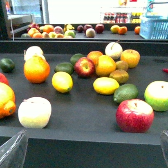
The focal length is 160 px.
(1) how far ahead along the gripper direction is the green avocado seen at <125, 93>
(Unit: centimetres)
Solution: Approx. 34.8 centimetres
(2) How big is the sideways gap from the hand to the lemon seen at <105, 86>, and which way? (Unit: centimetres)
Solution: 7.6 centimetres to the right
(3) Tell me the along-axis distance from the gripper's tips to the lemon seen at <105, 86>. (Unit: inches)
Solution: Approx. 15.7 inches
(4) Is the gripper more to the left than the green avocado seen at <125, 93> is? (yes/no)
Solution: Yes
